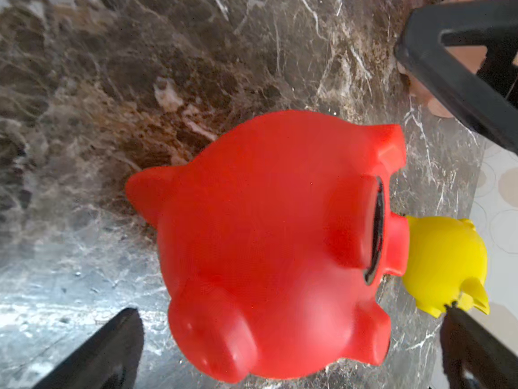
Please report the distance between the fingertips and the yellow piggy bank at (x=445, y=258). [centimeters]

34.4 centimetres

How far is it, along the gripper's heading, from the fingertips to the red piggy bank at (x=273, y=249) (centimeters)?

0.9 centimetres

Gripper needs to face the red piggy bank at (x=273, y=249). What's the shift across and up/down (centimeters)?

left: 0.5 centimetres; up: 2.1 centimetres

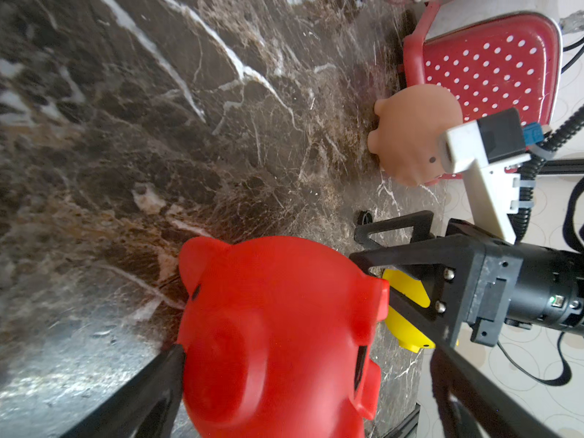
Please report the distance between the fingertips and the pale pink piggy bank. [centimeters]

26.9 centimetres

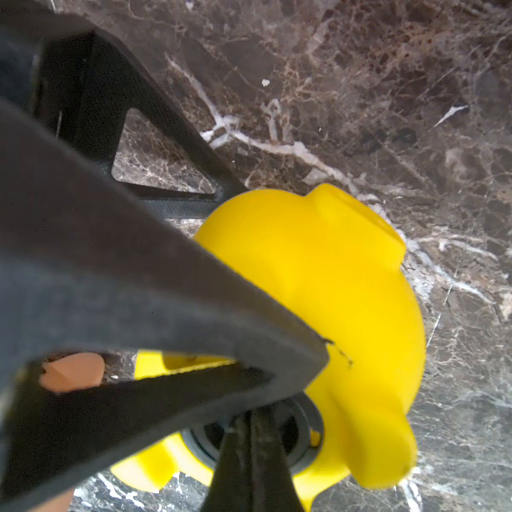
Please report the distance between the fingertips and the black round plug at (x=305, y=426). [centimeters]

2.0 centimetres

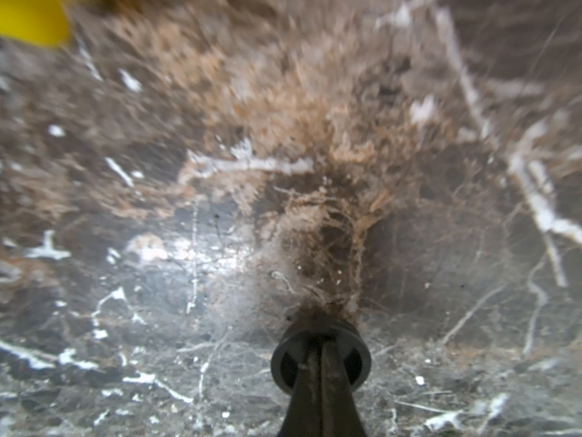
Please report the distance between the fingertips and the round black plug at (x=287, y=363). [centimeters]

1.4 centimetres

